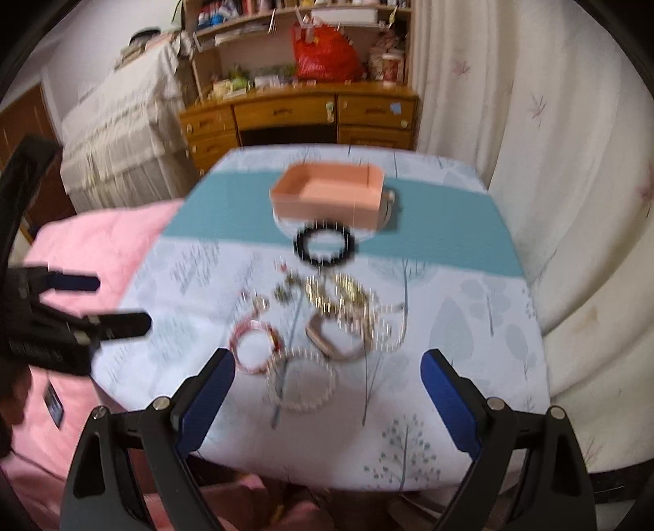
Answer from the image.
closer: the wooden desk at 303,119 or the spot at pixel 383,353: The spot at pixel 383,353
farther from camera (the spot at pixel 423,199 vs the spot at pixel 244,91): The spot at pixel 244,91
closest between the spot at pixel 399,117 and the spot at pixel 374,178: The spot at pixel 374,178
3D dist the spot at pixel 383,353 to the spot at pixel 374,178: 0.312 m
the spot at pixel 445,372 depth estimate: 0.091 m
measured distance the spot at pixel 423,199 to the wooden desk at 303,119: 0.834 m
